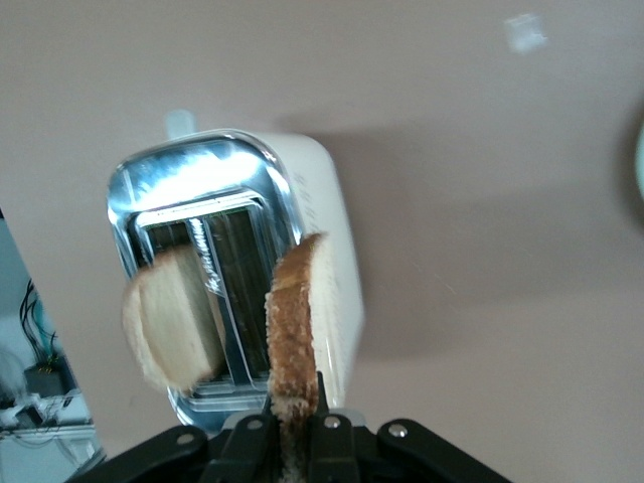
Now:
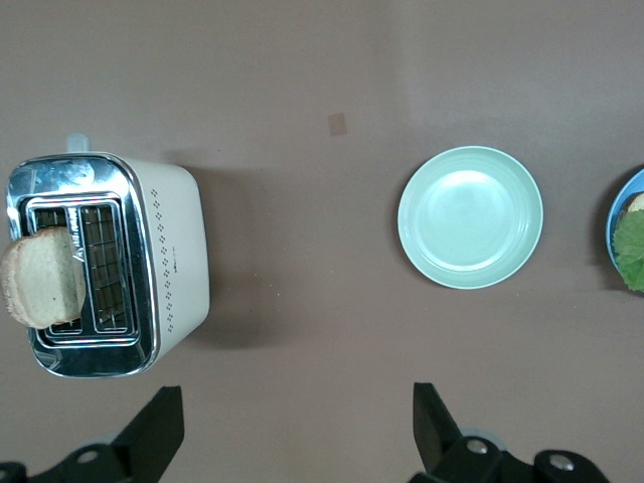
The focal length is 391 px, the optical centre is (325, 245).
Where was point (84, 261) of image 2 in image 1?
[221, 289]
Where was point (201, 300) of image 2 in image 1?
[355, 306]
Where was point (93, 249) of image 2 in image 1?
[226, 270]
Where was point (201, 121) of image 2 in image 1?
[321, 67]
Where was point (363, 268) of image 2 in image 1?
[574, 239]
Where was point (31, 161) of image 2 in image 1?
[129, 160]
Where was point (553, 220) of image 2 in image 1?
out of view
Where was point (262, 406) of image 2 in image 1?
[437, 424]
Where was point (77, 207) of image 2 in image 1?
[203, 217]
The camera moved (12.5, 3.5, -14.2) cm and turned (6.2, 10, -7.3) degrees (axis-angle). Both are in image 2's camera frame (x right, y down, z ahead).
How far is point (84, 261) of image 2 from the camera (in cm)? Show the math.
Match in image 1: (221, 289)
Lens distortion: small
Without the rotation = (221, 289) rotated by (-6.2, -10, 7.3) degrees = (133, 318)
Shift in y = 318 - 261 = 57 px
Pixels from centre = 318 - 245 = 73 px
Depth = (focal length · move down - pixels from centre · move ahead) / shift = (391 · 3.5 - 73 · (-14.2)) / 57 = (1368.5 - (-1036.6)) / 57 = 2405.1 / 57 = 42.2 cm
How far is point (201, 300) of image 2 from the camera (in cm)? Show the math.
Match in image 1: (355, 306)
Lens distortion: small
Without the rotation = (355, 306) rotated by (-6.2, -10, 7.3) degrees = (276, 350)
Shift in x = 276 - 201 = 75 px
Pixels from centre = 276 - 325 = -49 px
Depth = (focal length · move right - pixels from centre · move ahead) / shift = (391 · 12.5 - (-49) · (-14.2)) / 75 = (4887.5 - 695.8) / 75 = 4191.7 / 75 = 55.9 cm
